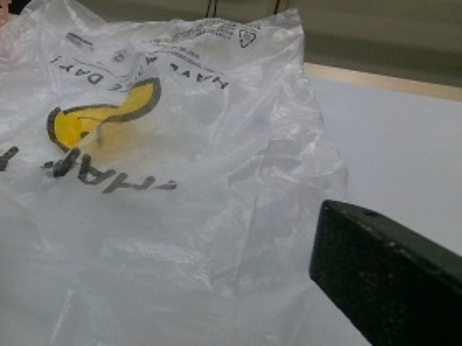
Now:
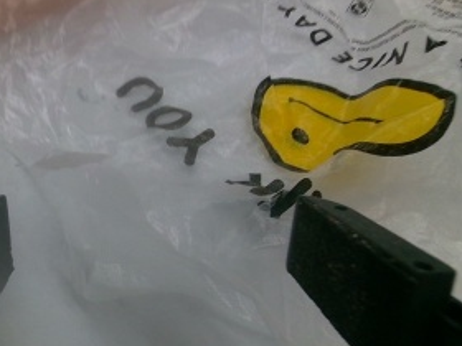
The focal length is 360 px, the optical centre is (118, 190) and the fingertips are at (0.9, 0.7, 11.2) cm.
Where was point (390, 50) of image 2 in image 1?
[137, 73]
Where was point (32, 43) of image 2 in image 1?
out of view
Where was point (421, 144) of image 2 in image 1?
[146, 109]
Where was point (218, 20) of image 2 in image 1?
[17, 83]
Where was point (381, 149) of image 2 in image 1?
[123, 117]
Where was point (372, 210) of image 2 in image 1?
[130, 157]
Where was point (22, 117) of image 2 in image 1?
out of view
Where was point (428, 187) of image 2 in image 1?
[161, 134]
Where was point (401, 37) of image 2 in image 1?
[138, 63]
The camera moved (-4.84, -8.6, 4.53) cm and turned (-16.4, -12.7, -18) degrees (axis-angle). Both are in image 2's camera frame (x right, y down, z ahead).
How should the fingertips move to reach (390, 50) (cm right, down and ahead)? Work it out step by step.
Same point in image 1: (137, 73)
Lens distortion: small
Corrected for the turn = (137, 73) rotated by (16.4, 12.7, 18) degrees = (290, -37)
Parallax in x = 290 − 390 = -100 px
Pixels from centre = 290 − 118 = 172 px
Depth = (focal length × move right − pixels from centre × move ahead) / parallax = (360 × (-4.84) − 172 × 4.53) / (-100) = (-1742.4 − 779.16) / (-100) = -2521.56 / (-100) = 25.2 cm
Right of the camera ≈ 19.3 cm
Down from the camera ≈ -10.0 cm
Offset = (right, down, depth) − fingertips = (19.3, -10.0, 25.2) − (0.9, 0.7, 11.2) = (18.4, -10.7, 14.0) cm
Is that point where the fingertips would close? no
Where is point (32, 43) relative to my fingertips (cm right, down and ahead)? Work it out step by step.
Same point in image 1: out of view, so can't triangulate
Estimated depth ≈ 25.2 cm
Right of the camera = (x − centre x) × depth / focal length = (32 − 118) × 25.2 / 360 = -6.0 cm
Down from the camera = (y − centre y) × depth / focal length = (43 − 190) × 25.2 / 360 = -10.3 cm
Offset = (right, down, depth) − fingertips = (-6.0, -10.3, 25.2) − (0.9, 0.7, 11.2) = (-6.9, -11.0, 14.0) cm
Is that point where the fingertips would close? no
